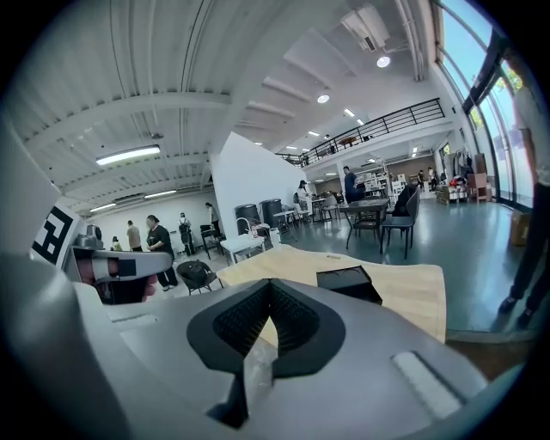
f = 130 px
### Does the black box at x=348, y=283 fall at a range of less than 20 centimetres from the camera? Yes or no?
No

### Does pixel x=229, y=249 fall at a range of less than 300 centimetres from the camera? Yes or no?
Yes

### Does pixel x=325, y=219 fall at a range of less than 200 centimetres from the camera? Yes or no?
No

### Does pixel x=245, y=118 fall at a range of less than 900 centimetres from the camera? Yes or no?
Yes

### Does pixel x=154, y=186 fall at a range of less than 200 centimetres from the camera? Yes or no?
No

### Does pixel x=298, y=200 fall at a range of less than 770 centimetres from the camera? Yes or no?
Yes

